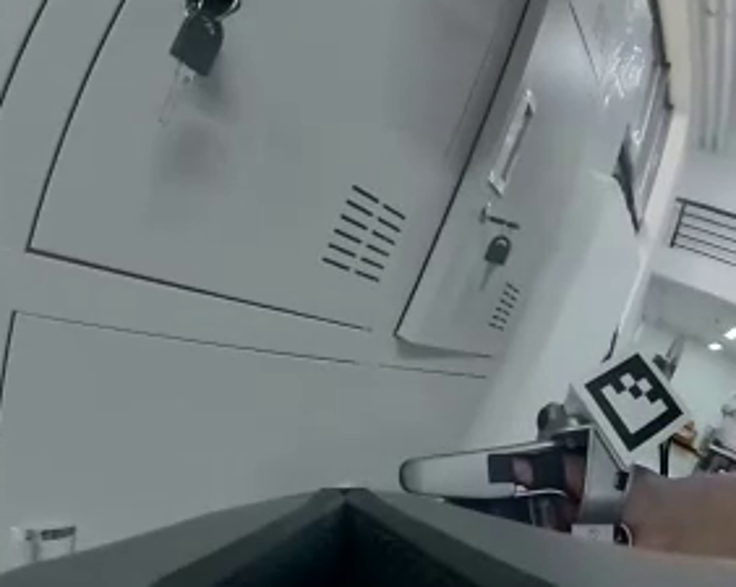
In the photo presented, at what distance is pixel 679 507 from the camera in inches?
8.10

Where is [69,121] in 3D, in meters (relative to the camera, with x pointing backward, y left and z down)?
(-0.144, 0.135, -0.080)

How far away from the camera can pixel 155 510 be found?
248mm

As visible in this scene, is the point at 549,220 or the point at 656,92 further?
the point at 656,92

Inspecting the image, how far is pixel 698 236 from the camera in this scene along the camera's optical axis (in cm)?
508.0

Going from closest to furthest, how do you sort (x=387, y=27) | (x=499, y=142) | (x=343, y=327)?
(x=387, y=27) < (x=343, y=327) < (x=499, y=142)

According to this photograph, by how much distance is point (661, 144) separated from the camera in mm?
4934

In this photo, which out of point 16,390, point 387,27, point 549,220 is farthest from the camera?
point 549,220

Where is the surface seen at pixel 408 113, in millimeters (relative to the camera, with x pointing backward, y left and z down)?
(-290, -32, -139)

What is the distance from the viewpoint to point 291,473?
0.34m

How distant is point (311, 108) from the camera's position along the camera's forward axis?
0.759ft

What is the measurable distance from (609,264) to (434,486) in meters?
0.64

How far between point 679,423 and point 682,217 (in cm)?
696.1

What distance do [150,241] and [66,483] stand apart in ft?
0.54

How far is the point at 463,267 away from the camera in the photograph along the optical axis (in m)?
0.39

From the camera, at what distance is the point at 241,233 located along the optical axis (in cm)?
22.9

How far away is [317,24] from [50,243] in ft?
0.64

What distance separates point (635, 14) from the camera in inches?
26.39

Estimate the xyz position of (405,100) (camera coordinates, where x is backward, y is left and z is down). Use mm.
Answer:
(-282, -30, -146)

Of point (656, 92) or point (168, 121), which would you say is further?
point (656, 92)

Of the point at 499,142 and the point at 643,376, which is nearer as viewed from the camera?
the point at 643,376

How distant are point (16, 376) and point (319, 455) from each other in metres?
0.27

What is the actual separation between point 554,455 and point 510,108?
0.31 meters
